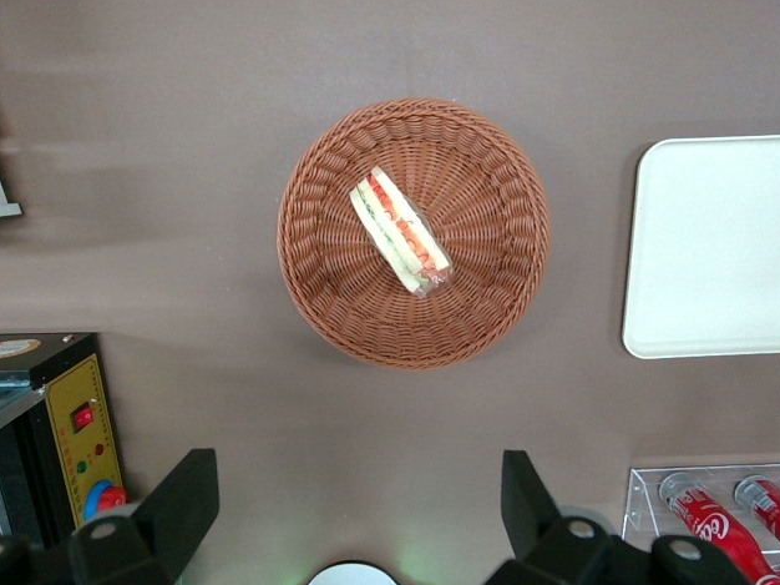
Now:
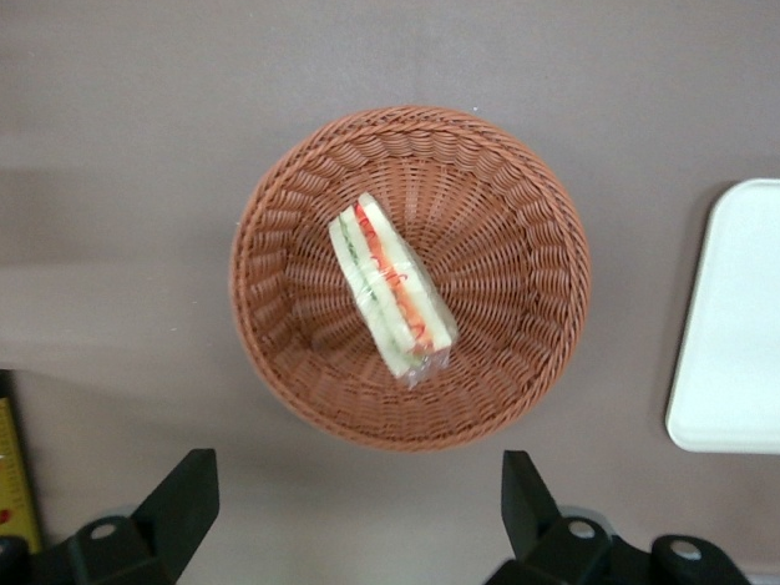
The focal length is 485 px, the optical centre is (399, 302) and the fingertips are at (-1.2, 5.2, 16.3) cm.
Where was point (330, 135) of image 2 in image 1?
[349, 123]
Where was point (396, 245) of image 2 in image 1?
[403, 201]
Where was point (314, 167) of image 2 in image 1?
[337, 149]
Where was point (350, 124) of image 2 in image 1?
[363, 114]
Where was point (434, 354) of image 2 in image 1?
[437, 274]
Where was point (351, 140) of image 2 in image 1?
[365, 126]
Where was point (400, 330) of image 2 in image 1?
[410, 258]
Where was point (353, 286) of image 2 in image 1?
[372, 233]
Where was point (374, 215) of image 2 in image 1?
[384, 181]
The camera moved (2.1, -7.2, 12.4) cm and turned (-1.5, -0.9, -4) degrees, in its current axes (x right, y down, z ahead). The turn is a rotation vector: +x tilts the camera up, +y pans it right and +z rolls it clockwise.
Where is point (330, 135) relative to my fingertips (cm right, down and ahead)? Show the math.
In image 1: (349, 123)
Lens distortion: small
With the camera's turn undone = (349, 123) rotated by (1.5, 0.9, 4) degrees = (369, 106)
Parallax in x = 369 - 330 = 39 px
Pixels from centre = 369 - 399 = -30 px
Depth = (focal length * move right - pixels from centre * move ahead) / parallax = (485 * 2.1 - (-30) * 12.4) / 39 = (1018.5 - (-372)) / 39 = 1390.5 / 39 = 35.7 cm
Right of the camera = (x - centre x) * depth / focal length = (330 - 399) * 35.7 / 485 = -5.1 cm
Down from the camera = (y - centre y) * depth / focal length = (135 - 302) * 35.7 / 485 = -12.3 cm
Offset = (right, down, depth) - fingertips = (-5.1, -12.3, 35.7) - (-1.2, 5.2, 16.3) = (-3.9, -17.5, 19.4) cm
Between the fingers? no
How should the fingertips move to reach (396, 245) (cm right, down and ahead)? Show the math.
In image 1: (403, 201)
Lens distortion: small
With the camera's turn undone = (403, 201) rotated by (1.5, 0.9, 4) degrees = (418, 188)
Parallax in y = 188 - 245 = -57 px
Pixels from centre = 188 - 302 = -114 px
Depth = (focal length * move down - pixels from centre * move ahead) / parallax = (485 * (-7.2) - (-114) * 12.4) / (-57) = (-3492 - (-1413.6)) / (-57) = -2078.4 / (-57) = 36.5 cm
Right of the camera = (x - centre x) * depth / focal length = (396 - 399) * 36.5 / 485 = -0.2 cm
Down from the camera = (y - centre y) * depth / focal length = (245 - 302) * 36.5 / 485 = -4.3 cm
Offset = (right, down, depth) - fingertips = (-0.2, -4.3, 36.5) - (-1.2, 5.2, 16.3) = (1.0, -9.5, 20.2) cm
Between the fingers? no
